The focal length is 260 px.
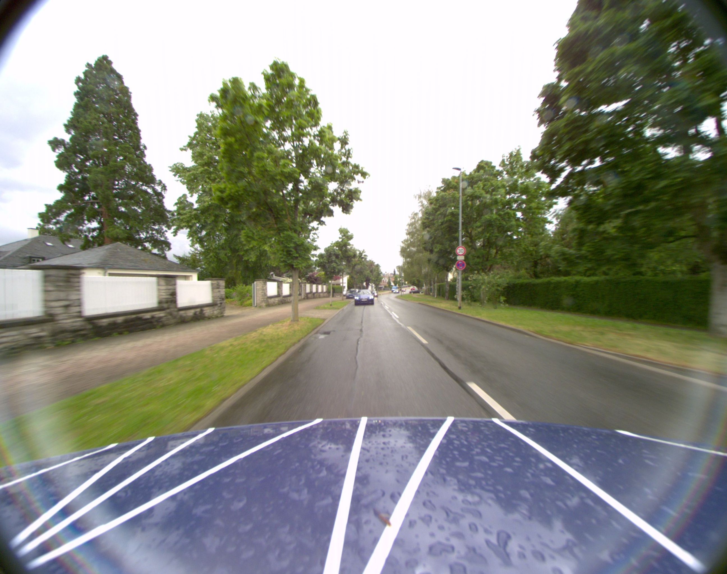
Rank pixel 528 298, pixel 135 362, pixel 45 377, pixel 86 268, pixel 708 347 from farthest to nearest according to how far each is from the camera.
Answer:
pixel 528 298 → pixel 86 268 → pixel 708 347 → pixel 135 362 → pixel 45 377

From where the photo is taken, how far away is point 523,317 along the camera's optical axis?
42.4ft

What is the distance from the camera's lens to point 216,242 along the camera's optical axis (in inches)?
1003

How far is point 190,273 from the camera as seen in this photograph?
1927 cm

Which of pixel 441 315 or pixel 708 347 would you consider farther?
pixel 441 315

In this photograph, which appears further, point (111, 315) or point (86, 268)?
point (86, 268)

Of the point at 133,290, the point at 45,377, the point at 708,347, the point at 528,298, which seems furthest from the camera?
the point at 528,298

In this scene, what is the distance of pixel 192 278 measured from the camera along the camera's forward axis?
19.6m

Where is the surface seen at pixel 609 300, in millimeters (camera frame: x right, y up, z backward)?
(13568, -594, -14193)

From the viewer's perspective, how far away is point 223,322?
1175 centimetres

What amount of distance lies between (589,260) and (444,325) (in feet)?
17.4

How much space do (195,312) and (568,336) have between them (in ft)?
45.8

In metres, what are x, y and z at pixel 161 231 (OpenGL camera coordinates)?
(-22.27, 6.43, -27.98)

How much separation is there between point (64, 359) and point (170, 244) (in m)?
30.7

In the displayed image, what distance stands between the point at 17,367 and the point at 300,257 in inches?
275

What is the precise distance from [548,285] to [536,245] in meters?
6.77

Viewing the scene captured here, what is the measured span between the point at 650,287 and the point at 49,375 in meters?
20.7

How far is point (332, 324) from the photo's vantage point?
11873 millimetres

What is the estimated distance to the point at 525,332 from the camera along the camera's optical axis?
27.7ft

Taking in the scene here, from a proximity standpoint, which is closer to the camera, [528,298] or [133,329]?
[133,329]

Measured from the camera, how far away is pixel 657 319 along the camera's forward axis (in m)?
11.9

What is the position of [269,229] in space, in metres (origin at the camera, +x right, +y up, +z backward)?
(-3.87, 2.44, -10.40)

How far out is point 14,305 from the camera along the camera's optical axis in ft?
18.1
